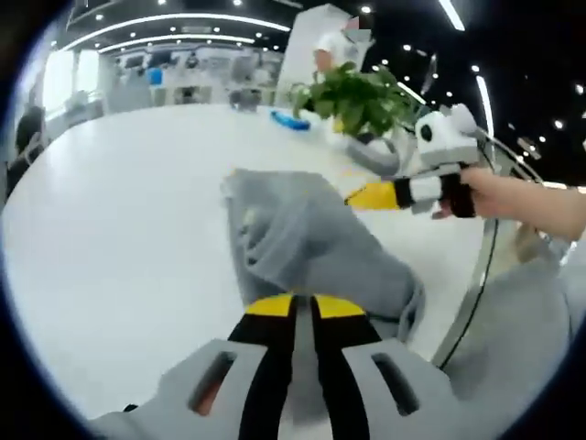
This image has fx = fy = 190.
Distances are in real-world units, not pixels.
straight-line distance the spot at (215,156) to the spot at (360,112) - 15.6in.
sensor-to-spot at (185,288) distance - 6.3in.
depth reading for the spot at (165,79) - 74.0in.
